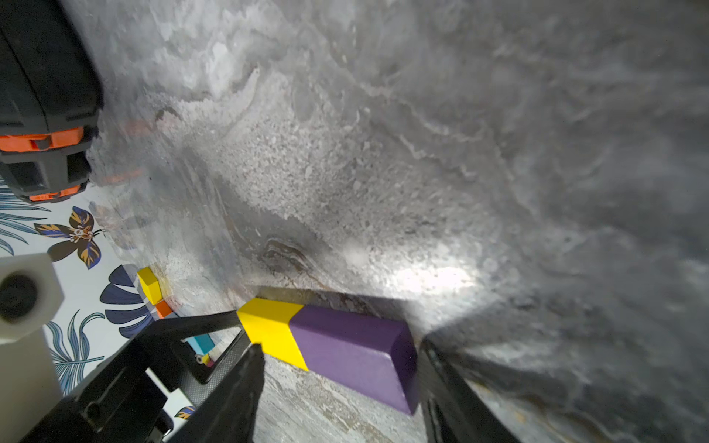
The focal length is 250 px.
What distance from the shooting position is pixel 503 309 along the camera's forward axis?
7.6 centimetres

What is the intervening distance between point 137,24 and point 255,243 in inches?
5.11

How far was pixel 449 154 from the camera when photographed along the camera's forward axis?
0.069 metres

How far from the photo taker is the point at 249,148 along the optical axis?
0.119 metres

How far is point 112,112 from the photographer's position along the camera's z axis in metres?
0.207

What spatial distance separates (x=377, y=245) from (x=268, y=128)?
0.213 ft

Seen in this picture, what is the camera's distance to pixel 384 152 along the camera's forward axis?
80 millimetres

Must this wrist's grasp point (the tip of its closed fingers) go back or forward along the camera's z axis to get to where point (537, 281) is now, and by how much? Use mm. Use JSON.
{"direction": "back", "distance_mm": 28}

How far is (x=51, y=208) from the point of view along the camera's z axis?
570 mm

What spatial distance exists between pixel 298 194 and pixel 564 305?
0.096 meters

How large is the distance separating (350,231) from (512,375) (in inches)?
2.82

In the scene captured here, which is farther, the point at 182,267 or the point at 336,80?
the point at 182,267

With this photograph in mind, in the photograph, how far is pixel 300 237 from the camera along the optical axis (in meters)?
0.121

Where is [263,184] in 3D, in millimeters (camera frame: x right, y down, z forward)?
(-40, -15, 123)

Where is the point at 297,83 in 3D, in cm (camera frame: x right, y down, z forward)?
(-1.7, -4.5, 9.0)

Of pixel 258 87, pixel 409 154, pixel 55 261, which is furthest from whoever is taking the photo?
pixel 55 261

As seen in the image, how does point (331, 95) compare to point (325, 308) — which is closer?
point (331, 95)

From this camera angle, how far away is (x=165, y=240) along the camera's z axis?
248 mm

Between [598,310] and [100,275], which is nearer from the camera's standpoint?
[598,310]

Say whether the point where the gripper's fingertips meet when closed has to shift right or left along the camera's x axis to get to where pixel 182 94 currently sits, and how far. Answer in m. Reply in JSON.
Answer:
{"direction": "left", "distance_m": 0.089}

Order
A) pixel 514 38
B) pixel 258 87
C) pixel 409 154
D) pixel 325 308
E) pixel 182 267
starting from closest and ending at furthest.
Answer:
pixel 514 38 → pixel 409 154 → pixel 258 87 → pixel 325 308 → pixel 182 267

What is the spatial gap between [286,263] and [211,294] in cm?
13.7

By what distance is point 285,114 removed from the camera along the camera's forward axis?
9.8cm

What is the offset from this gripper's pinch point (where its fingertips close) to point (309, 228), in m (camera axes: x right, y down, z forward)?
(-0.016, -0.046, 0.019)

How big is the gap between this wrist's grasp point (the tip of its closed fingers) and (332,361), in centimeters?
2.0

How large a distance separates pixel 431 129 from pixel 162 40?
146 mm

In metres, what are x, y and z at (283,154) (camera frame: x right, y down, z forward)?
(-0.026, -0.025, 0.107)
